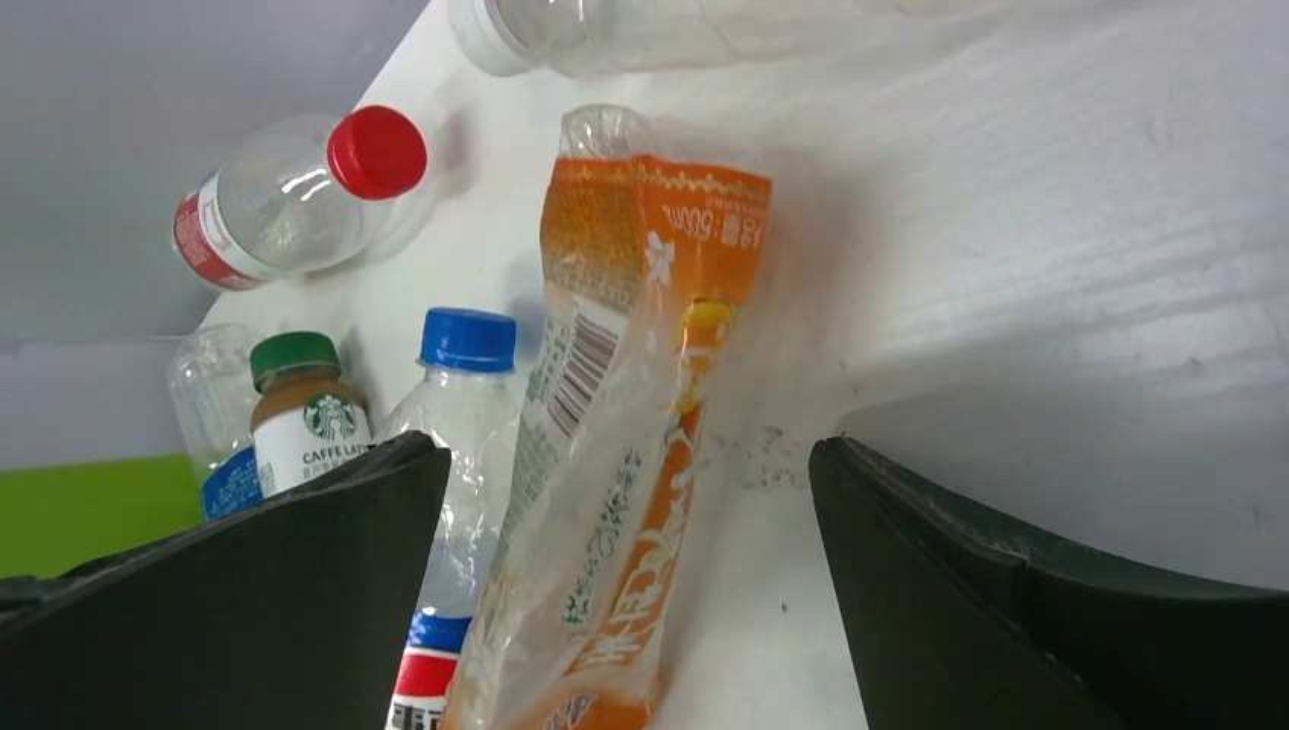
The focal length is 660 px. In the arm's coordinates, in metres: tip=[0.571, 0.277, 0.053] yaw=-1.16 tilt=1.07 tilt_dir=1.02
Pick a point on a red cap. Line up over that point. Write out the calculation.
Red cap: at (373, 145)
Going straight down, the gripper lands at: (626, 445)
Gap right in the image ≈ -0.126 m
Gap up in the image ≈ 0.090 m
Image right, in the arm's axes = (cos(yaw), sin(yaw)) = (cos(-1.16), sin(-1.16)) = (0.399, -0.917)
Image up, in the arm's axes = (-sin(yaw), cos(yaw)) = (0.917, 0.399)
Move = gap right · image right + gap up · image up = -0.126 · (0.399, -0.917) + 0.090 · (0.917, 0.399) = (0.032, 0.151) m
Goal = tip + move = (0.571, 0.277) + (0.032, 0.151) = (0.603, 0.428) m
Length of the move = √(0.032² + 0.151²) = 0.154 m
Lined up before the move (within 0.02 m)? 0.154 ≥ 0.02, so no
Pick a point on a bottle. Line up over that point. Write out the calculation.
Bottle: at (288, 209)
Going straight down, the gripper lands at: (626, 445)
Gap right in the image ≈ -0.191 m
Gap up in the image ≈ 0.075 m
Image right, in the arm's axes = (cos(yaw), sin(yaw)) = (cos(-1.16), sin(-1.16)) = (0.399, -0.917)
Image up, in the arm's axes = (-sin(yaw), cos(yaw)) = (0.917, 0.399)
Move = gap right · image right + gap up · image up = -0.191 · (0.399, -0.917) + 0.075 · (0.917, 0.399) = (-0.007, 0.205) m
Goal = tip + move = (0.571, 0.277) + (-0.007, 0.205) = (0.564, 0.482) m
Length of the move = √((-0.007)² + 0.205²) = 0.205 m
Lined up before the move (within 0.02 m)? 0.205 ≥ 0.02, so no
